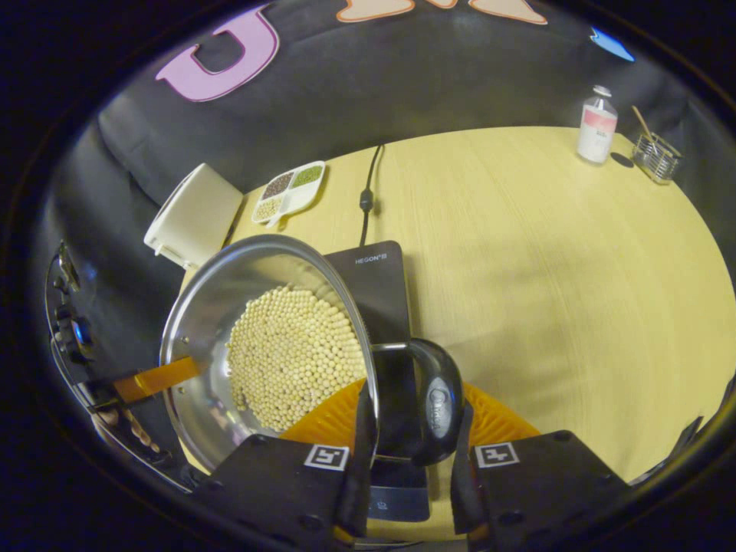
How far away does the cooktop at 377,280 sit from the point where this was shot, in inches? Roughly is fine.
about 9 in
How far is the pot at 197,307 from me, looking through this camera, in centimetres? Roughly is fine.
about 23 cm
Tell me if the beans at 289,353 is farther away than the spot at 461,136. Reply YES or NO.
NO
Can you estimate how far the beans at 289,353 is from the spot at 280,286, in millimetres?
about 75 mm
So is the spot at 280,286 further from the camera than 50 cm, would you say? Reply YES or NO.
NO
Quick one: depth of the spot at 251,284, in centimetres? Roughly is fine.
about 24 cm
